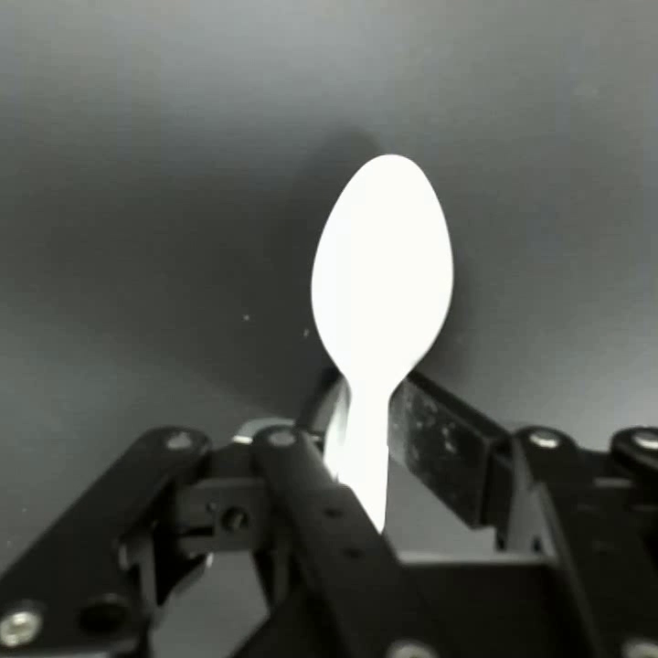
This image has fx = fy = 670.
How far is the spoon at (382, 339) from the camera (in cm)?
15.9
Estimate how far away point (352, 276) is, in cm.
15.5
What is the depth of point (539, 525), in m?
0.097
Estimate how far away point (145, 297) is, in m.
0.165
